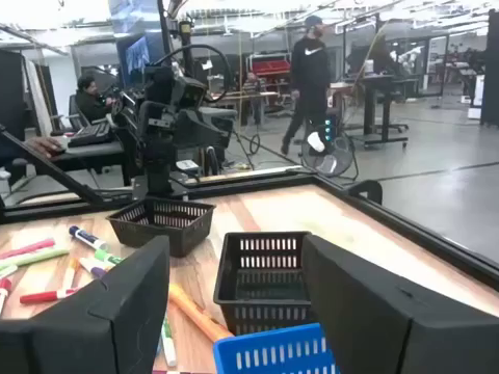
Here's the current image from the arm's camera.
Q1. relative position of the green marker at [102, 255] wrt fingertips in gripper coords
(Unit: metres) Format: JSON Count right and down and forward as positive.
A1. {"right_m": -0.166, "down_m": 0.218, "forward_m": 0.350}

